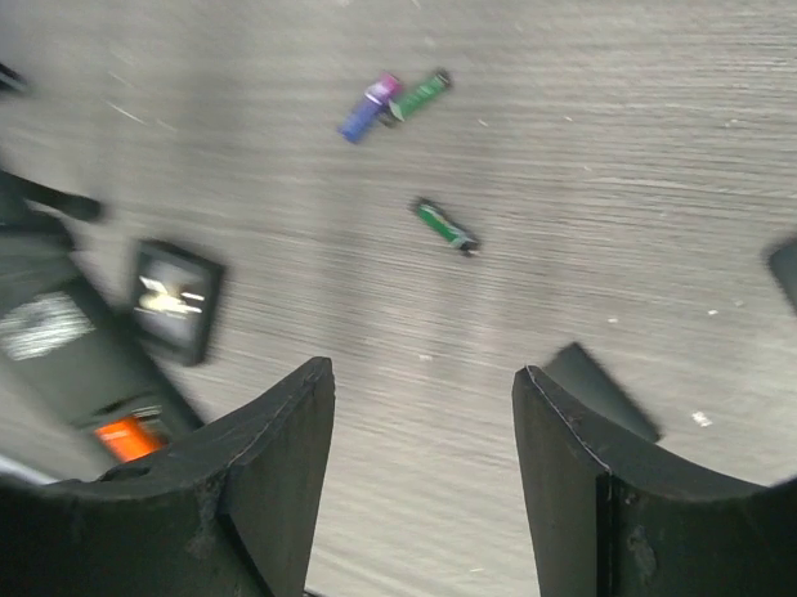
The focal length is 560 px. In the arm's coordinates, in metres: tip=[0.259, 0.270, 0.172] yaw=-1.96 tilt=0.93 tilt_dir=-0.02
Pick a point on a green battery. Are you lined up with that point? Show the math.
Green battery: pixel (424, 93)
Spot straight below the gripper: (555, 333)
Error right in the picture ≈ -0.069 m
Error up in the picture ≈ 0.128 m
Picture right, in the arm's axes = (cos(yaw), sin(yaw)) = (cos(-1.96), sin(-1.96)) = (-0.379, -0.925)
Picture up, in the arm's axes = (-sin(yaw), cos(yaw)) = (0.925, -0.379)
Move = error right · picture right + error up · picture up = -0.069 · (-0.379, -0.925) + 0.128 · (0.925, -0.379) = (0.145, 0.015) m
Goal = tip + move = (0.259, 0.270) + (0.145, 0.015) = (0.404, 0.285) m
Length of the move = √(0.145² + 0.015²) = 0.146 m
Lined up (within 0.02 m)? 0.146 ≥ 0.02, so no
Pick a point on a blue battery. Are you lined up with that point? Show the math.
Blue battery: pixel (383, 90)
Spot straight below the gripper: (555, 333)
Error right in the picture ≈ -0.092 m
Error up in the picture ≈ 0.131 m
Picture right, in the arm's axes = (cos(yaw), sin(yaw)) = (cos(-1.96), sin(-1.96)) = (-0.379, -0.925)
Picture up, in the arm's axes = (-sin(yaw), cos(yaw)) = (0.925, -0.379)
Move = error right · picture right + error up · picture up = -0.092 · (-0.379, -0.925) + 0.131 · (0.925, -0.379) = (0.156, 0.035) m
Goal = tip + move = (0.259, 0.270) + (0.156, 0.035) = (0.415, 0.305) m
Length of the move = √(0.156² + 0.035²) = 0.160 m
Lined up (within 0.02 m)? 0.160 ≥ 0.02, so no
